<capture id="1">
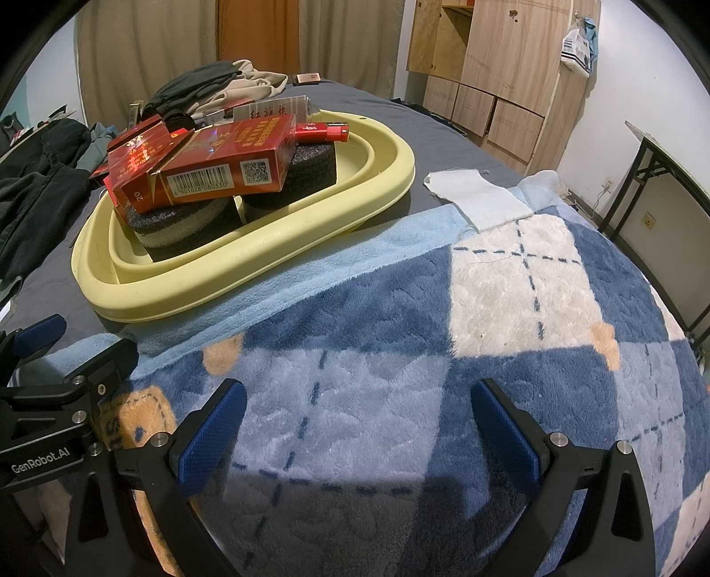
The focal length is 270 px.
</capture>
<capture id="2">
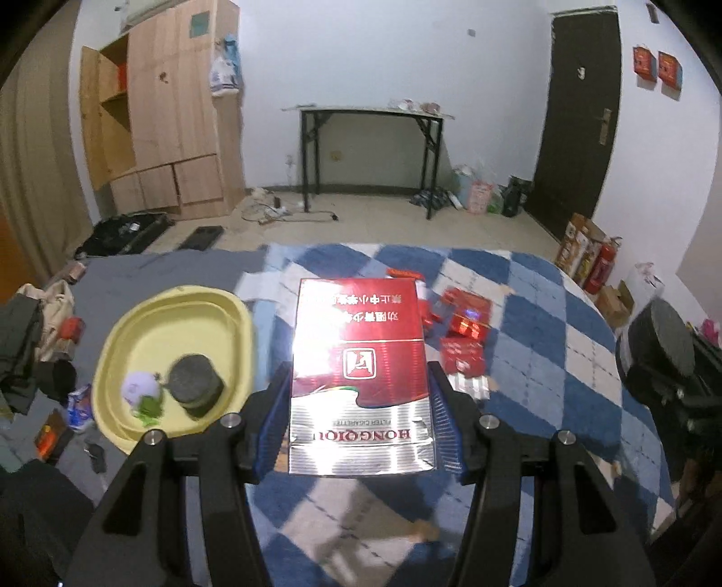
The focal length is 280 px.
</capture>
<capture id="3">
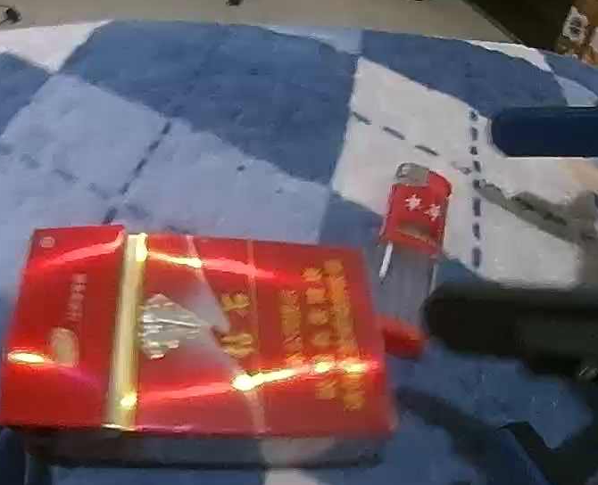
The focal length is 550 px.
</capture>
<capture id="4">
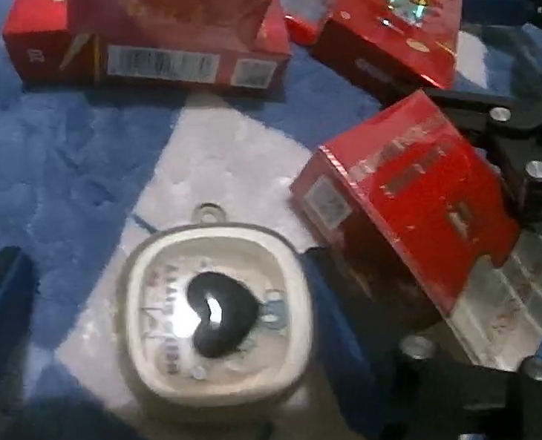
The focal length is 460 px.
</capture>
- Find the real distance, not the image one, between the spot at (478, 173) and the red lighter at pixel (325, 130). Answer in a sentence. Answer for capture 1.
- In the real scene, the spot at (478, 173) and the red lighter at pixel (325, 130) are separated by 139 mm, point to point.
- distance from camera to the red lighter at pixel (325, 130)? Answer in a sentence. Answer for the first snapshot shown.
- From the lens, the red lighter at pixel (325, 130) is about 145 mm away.
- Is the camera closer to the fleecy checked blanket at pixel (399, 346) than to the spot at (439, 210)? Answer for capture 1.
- yep
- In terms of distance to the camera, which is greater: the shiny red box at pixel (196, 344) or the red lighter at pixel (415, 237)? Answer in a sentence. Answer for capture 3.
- Out of the shiny red box at pixel (196, 344) and the red lighter at pixel (415, 237), the one further from the camera is the red lighter.
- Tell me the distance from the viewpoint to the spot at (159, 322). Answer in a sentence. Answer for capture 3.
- The distance between the lens and the spot at (159, 322) is 120 mm.
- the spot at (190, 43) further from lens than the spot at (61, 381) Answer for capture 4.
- yep
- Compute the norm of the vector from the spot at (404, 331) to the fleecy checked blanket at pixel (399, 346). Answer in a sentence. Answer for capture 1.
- The distance separating the spot at (404, 331) and the fleecy checked blanket at pixel (399, 346) is roughly 8 mm.
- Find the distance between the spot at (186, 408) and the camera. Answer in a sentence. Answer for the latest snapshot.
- The spot at (186, 408) has a depth from the camera of 88 mm.
